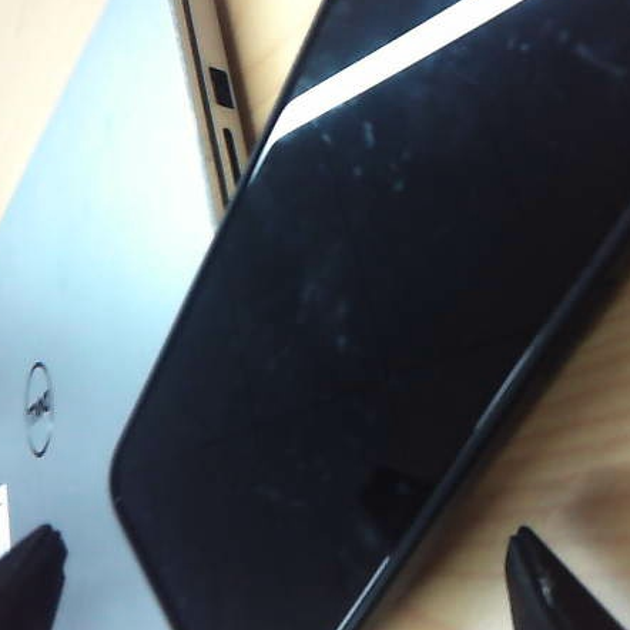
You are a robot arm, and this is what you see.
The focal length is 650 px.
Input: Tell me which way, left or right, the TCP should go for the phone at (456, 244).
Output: The answer is right.
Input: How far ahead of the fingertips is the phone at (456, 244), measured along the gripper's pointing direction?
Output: Around 3.3 cm forward.
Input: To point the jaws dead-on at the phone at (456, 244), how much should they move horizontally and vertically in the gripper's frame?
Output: The gripper should go 2.6 cm right and 3.4 cm up.
